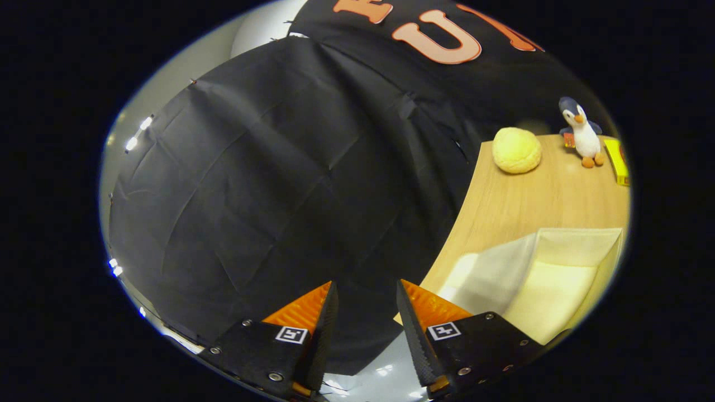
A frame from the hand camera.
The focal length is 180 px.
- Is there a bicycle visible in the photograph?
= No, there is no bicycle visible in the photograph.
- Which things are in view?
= Gripper fingers, black cloth, large letters, a wooden table, a yellow ball, a toy penguin, a pale bin and a yellow item
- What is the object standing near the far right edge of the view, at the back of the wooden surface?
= A penguin plush toy
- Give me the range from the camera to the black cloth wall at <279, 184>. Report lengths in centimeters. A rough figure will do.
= 69
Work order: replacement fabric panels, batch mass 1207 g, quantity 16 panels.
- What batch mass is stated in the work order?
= 1207 g
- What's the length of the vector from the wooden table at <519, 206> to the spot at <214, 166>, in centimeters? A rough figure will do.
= 110
